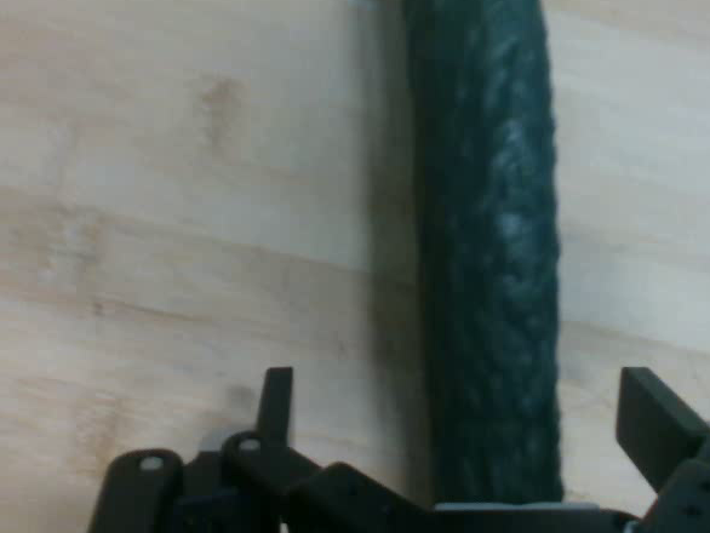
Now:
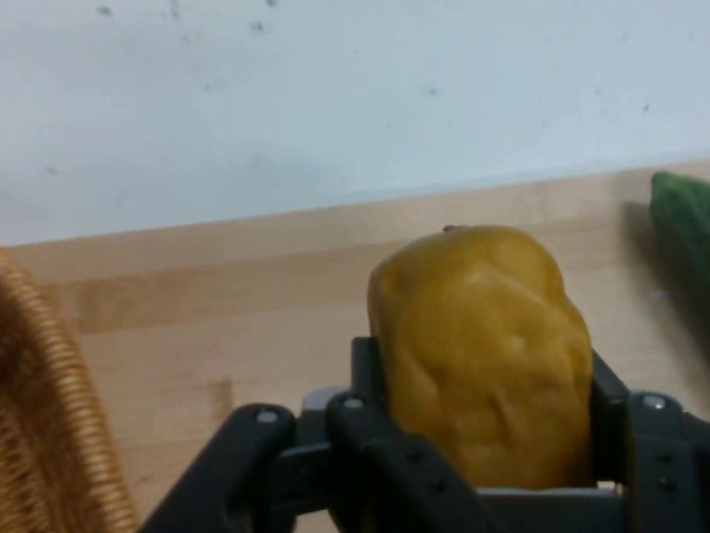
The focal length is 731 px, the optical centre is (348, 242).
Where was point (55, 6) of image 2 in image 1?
out of view
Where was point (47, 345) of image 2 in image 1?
out of view
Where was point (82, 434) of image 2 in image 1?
out of view
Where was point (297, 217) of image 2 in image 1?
out of view
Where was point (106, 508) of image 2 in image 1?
out of view
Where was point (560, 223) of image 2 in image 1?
out of view
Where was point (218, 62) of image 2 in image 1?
out of view
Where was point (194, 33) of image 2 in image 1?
out of view
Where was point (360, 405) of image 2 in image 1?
on the gripper
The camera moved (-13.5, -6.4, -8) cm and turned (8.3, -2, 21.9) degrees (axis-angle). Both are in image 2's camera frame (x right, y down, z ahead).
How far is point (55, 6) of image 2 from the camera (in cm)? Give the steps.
In image 1: out of view, so can't triangulate
Depth ≈ 36.4 cm
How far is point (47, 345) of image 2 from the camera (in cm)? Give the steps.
In image 1: out of view, so can't triangulate
Depth ≈ 22.4 cm
